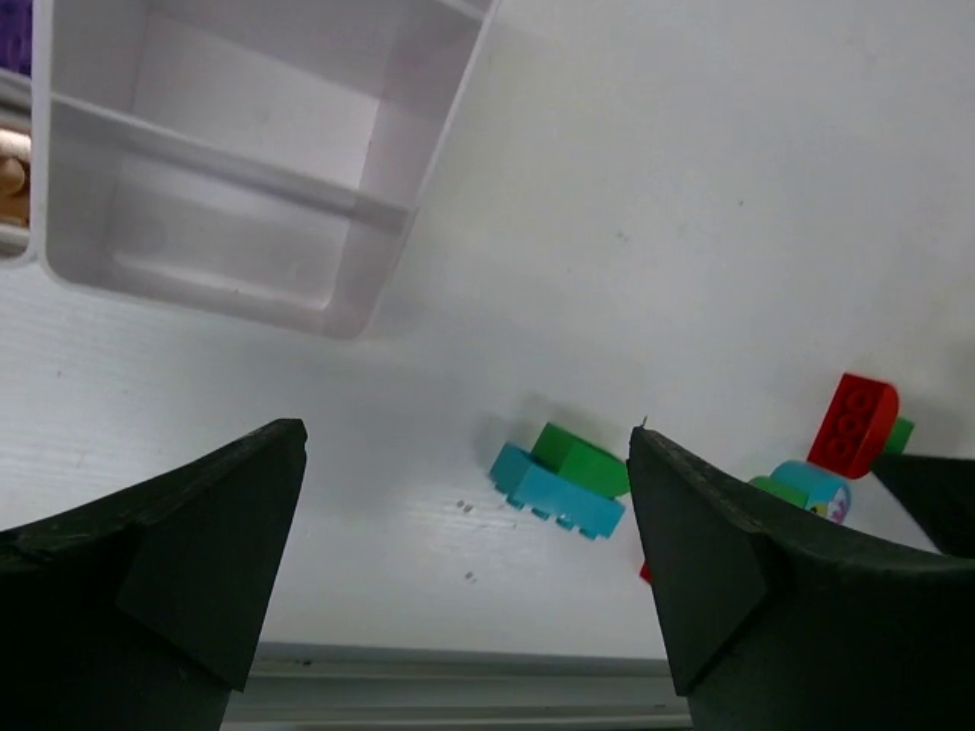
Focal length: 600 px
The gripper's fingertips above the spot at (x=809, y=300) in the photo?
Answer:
no
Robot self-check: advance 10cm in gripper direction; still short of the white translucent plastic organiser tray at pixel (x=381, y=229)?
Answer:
no
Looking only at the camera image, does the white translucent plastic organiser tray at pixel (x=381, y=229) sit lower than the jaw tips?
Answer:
no
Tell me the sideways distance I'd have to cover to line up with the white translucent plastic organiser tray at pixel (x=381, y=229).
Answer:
left by 3.0cm
